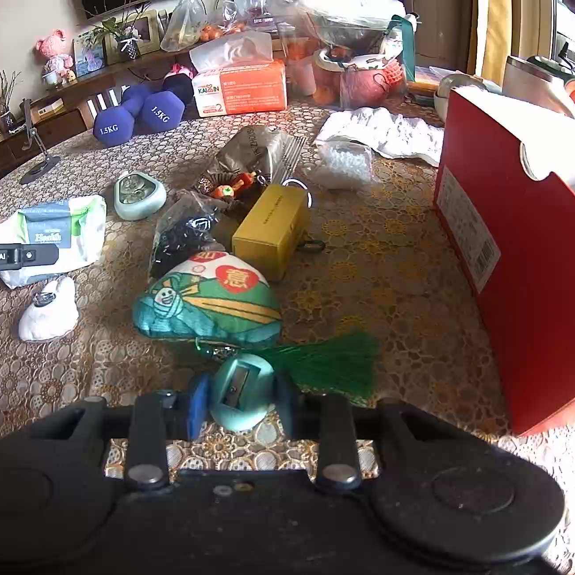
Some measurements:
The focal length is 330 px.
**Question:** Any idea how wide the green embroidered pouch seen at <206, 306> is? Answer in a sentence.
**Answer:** A gripper closing on the green embroidered pouch seen at <206, 306> needs an opening of about 7.3cm.

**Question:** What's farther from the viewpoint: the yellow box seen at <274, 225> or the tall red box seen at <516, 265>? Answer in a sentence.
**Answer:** Measured from the camera, the farther of the yellow box seen at <274, 225> and the tall red box seen at <516, 265> is the yellow box.

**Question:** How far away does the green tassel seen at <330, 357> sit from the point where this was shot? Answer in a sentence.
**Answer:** From where the picture was taken, the green tassel seen at <330, 357> is about 17.7cm away.

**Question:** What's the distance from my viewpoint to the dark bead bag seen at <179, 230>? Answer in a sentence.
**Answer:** The camera sees the dark bead bag seen at <179, 230> at a depth of 20.4cm.

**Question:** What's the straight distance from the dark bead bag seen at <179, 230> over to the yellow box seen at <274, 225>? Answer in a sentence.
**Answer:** The distance from the dark bead bag seen at <179, 230> to the yellow box seen at <274, 225> is 6.0cm.

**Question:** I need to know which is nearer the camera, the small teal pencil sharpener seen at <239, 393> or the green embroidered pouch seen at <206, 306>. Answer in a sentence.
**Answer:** Weighing the small teal pencil sharpener seen at <239, 393> against the green embroidered pouch seen at <206, 306> for camera distance, the nearer is the small teal pencil sharpener.

